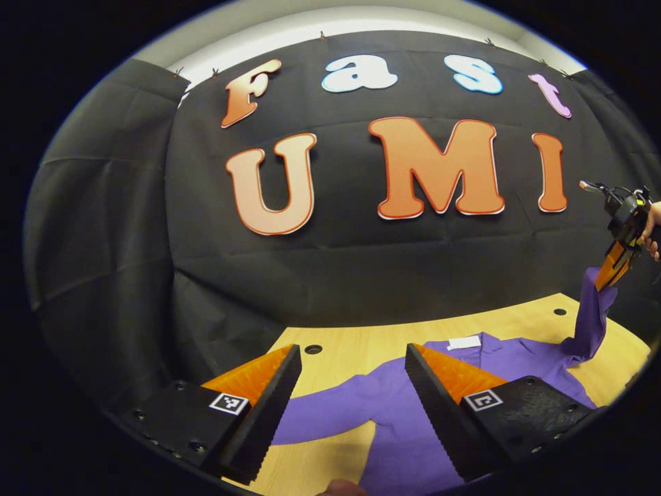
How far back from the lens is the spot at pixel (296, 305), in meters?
around 0.756 m

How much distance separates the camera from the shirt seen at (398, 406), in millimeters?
around 327 mm

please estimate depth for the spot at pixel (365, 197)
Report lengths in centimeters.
around 57.8 cm

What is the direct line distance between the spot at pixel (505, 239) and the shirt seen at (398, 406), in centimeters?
around 61.1 cm

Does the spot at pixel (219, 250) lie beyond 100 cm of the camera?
no

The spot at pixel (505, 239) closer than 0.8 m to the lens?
yes

